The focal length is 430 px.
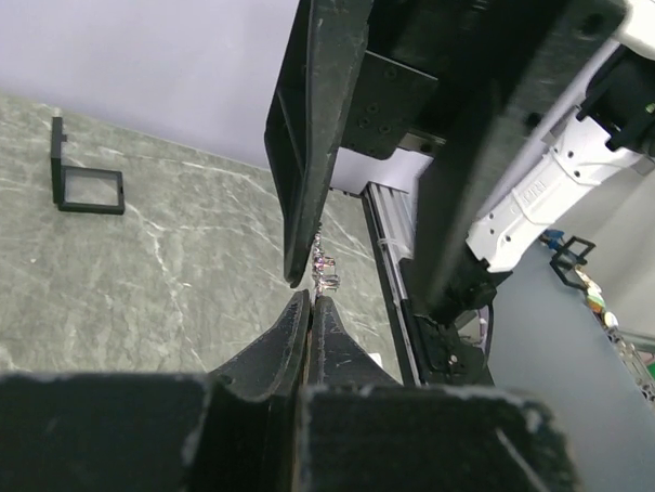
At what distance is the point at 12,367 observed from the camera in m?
0.361

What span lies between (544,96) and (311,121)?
0.079 m

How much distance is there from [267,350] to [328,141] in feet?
0.240

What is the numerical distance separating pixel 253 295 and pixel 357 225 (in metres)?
0.258

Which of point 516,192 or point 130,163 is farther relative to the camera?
point 130,163

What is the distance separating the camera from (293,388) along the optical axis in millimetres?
72

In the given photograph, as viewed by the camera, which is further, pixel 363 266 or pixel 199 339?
pixel 363 266

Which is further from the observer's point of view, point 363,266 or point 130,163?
point 363,266

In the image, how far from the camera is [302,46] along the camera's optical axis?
0.154m

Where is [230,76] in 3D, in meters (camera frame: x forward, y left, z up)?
(0.639, 0.146, 0.254)

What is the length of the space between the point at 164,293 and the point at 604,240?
107.7 cm

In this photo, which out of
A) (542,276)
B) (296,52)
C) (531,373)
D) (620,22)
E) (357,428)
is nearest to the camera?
(357,428)

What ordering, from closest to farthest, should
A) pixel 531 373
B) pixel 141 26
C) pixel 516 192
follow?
pixel 516 192, pixel 141 26, pixel 531 373

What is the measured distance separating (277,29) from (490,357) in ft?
1.886

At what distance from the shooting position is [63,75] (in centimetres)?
60.4

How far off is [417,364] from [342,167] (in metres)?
0.389

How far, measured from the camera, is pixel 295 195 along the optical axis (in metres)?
0.156

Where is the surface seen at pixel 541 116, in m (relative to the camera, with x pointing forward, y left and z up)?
(0.144, -0.073, 0.044)

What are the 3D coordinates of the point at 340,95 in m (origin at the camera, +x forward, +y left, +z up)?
(0.134, -0.004, 0.047)

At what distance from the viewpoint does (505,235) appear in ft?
1.637

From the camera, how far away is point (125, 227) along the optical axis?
508mm

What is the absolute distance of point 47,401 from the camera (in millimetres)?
33

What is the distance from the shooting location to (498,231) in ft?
1.652
